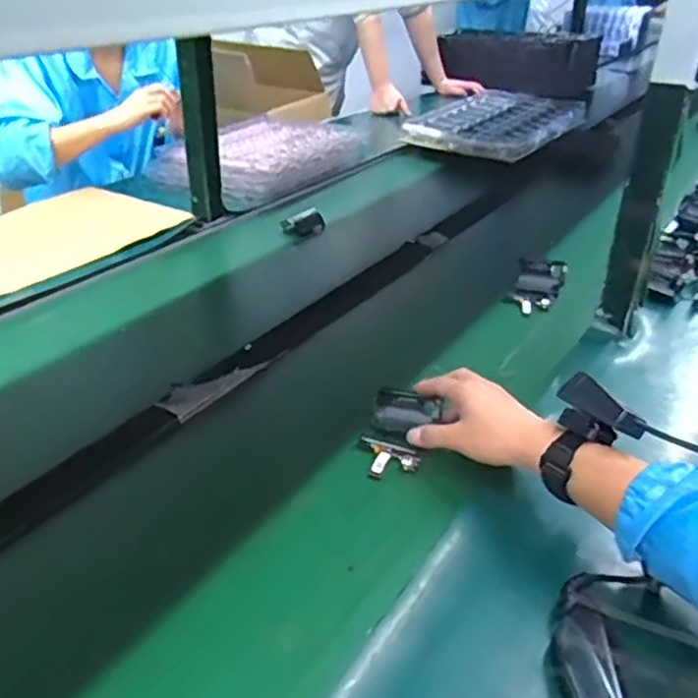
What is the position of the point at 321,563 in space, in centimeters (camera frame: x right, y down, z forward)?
(-2.3, 18.0, 56.6)

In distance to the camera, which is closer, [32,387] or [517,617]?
[517,617]

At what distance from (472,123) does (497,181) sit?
1.019 ft

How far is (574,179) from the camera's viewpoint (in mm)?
1348

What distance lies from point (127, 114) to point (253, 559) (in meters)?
1.02

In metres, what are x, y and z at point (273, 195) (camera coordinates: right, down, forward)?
(-0.140, -0.285, 1.251)

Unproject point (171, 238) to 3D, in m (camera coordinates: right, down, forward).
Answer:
(-0.295, -0.184, 1.121)

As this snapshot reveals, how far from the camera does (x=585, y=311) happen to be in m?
0.87

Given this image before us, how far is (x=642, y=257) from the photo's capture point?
79.4 cm

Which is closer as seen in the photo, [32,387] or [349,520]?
[349,520]

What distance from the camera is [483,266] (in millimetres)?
976

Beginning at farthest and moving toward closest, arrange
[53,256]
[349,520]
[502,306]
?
[53,256] → [502,306] → [349,520]

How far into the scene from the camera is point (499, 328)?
907 millimetres

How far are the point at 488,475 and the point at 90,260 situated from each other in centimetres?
73.6

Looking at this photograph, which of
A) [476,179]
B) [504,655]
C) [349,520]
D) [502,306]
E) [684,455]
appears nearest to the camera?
[504,655]

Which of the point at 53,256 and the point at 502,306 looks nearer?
the point at 502,306

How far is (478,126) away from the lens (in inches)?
61.94

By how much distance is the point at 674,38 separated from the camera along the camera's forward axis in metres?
0.75

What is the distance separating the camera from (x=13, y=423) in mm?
751

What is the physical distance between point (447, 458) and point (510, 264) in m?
0.43

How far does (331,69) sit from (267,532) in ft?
6.08

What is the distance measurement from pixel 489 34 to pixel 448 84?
7.68 inches

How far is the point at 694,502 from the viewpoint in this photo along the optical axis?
1.444ft
